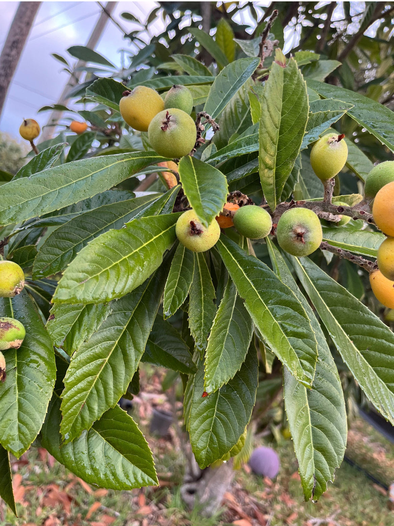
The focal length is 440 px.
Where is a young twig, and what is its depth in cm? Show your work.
Location: (263, 42)
Endpoints: (260, 67), (274, 9)
Span in the image = sqrt((274 - 260)^2 + (67 - 9)^2) = 60 px
Real span: about 6.9 cm
Distance = focal length * real span / span in the image = 440 * 6.9 / 60 = 50.6 cm
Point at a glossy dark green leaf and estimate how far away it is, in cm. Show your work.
Location: (313, 405)
Endpoints: (269, 241), (323, 492)
Span in the image = sqrt((323 - 269)^2 + (492 - 241)^2) = 257 px
Real span: about 21.5 cm
Distance = focal length * real span / span in the image = 440 * 21.5 / 257 = 36.8 cm
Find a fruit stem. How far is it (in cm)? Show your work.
Location: (350, 257)
Endpoints: (320, 243), (376, 268)
Span in the image = sqrt((376 - 320)^2 + (268 - 243)^2) = 61 px
Real span: about 5.0 cm
Distance = focal length * real span / span in the image = 440 * 5.0 / 61 = 36.1 cm
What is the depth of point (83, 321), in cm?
34.2
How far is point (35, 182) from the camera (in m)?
0.33
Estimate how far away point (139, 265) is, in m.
0.31
